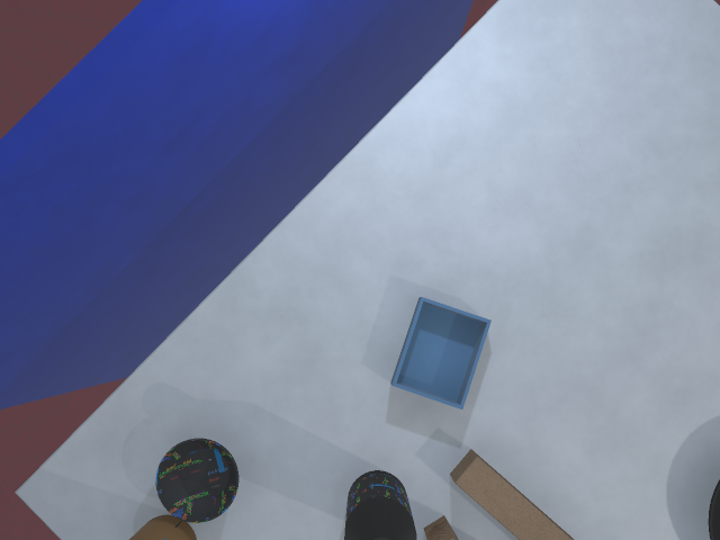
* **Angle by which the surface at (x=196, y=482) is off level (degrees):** 0
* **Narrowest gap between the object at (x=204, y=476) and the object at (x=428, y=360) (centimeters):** 18
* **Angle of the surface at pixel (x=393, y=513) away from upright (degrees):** 28
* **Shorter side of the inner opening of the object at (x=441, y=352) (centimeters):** 7
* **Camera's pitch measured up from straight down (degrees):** 4
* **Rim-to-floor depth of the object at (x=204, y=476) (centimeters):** 3
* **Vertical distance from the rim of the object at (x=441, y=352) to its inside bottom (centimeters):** 3
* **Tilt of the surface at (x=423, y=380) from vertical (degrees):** 90
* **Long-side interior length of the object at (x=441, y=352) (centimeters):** 9
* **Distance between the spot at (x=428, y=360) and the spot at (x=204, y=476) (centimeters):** 27
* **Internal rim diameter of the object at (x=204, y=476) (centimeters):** 8
